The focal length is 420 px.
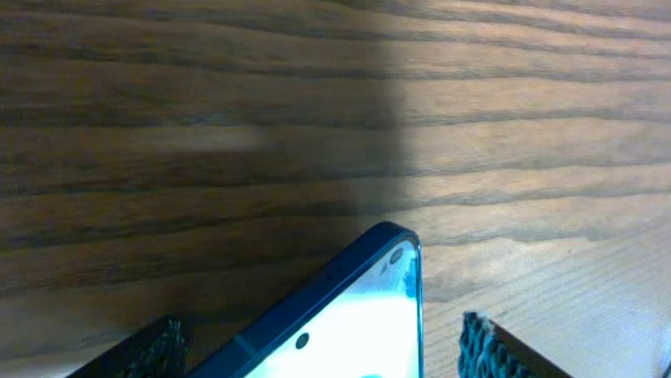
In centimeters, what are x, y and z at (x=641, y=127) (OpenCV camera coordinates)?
(12.1, -2.4, 16.5)

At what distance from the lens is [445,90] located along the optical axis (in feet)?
0.36

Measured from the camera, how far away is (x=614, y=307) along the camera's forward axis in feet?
0.70

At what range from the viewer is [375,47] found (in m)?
0.10

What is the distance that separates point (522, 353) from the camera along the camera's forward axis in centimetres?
7.6

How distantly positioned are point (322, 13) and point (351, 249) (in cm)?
5.1

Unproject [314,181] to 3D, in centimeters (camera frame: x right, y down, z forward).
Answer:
(-0.5, -0.2, 10.0)

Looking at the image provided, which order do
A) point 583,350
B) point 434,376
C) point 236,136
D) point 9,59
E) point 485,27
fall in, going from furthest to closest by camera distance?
point 583,350 → point 434,376 → point 485,27 → point 236,136 → point 9,59

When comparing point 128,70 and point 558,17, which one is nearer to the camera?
point 128,70

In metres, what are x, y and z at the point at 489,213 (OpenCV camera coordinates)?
(0.050, 0.008, 0.137)

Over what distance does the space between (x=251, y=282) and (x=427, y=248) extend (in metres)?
0.06

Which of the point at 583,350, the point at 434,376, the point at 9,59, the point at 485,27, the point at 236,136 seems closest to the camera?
the point at 9,59

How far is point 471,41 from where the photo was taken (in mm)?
108

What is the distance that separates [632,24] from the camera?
13.9 centimetres

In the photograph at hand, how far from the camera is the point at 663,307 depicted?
251 mm

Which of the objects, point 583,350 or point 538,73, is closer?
point 538,73

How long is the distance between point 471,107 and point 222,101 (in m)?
0.07

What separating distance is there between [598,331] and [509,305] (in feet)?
0.30

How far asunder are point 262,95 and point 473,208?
0.08 m

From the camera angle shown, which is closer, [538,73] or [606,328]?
[538,73]

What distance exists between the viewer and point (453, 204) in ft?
0.41

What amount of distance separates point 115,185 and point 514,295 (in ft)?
0.48

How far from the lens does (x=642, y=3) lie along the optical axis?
0.453ft
